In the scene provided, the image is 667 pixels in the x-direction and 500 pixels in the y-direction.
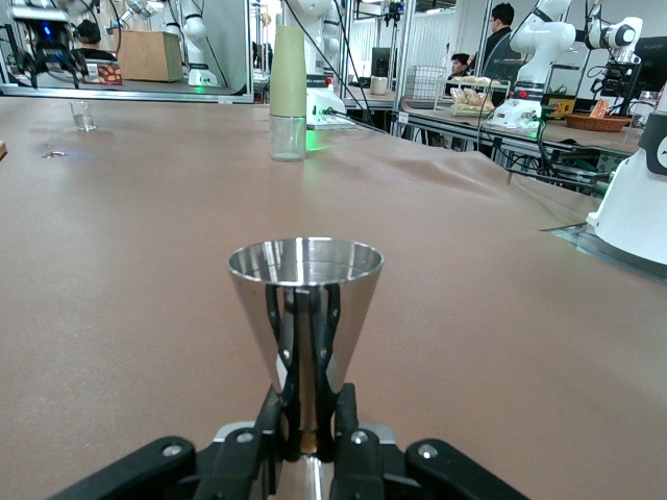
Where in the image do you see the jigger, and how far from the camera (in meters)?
(305, 302), 0.104 meters

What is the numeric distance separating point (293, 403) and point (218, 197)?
0.473 metres

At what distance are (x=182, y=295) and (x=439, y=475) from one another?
26.6 cm

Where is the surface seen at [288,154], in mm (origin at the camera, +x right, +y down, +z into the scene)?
(-96, -195, 790)

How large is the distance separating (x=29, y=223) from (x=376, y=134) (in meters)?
0.926

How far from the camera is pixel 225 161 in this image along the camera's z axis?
2.470ft

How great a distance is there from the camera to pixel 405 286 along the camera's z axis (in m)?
0.356

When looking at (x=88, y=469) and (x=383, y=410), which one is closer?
(x=88, y=469)

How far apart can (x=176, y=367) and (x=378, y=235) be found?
10.92 inches

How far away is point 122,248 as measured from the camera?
387mm

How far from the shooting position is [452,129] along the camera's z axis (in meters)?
1.749

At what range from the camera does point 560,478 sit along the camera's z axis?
0.190m

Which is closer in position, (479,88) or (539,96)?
(539,96)

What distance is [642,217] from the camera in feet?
1.366

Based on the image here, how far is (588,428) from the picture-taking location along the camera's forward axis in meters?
0.220

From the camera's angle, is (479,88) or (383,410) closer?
(383,410)

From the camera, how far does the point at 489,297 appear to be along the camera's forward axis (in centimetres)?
34.8

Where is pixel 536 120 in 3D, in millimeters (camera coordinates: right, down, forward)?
(752, -507, 1514)
